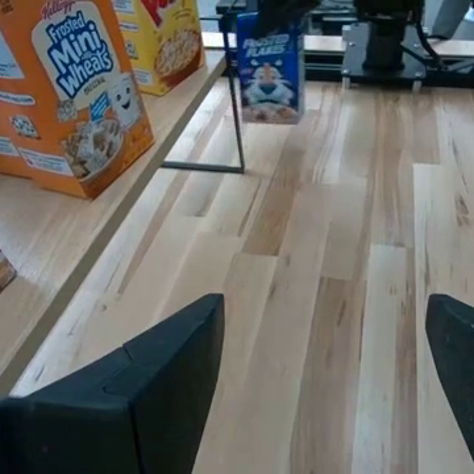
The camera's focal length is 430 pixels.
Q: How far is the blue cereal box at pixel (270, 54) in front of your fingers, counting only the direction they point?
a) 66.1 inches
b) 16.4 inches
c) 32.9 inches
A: b) 16.4 inches
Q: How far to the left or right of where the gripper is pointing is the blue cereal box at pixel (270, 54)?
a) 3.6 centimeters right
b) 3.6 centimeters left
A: b) 3.6 centimeters left
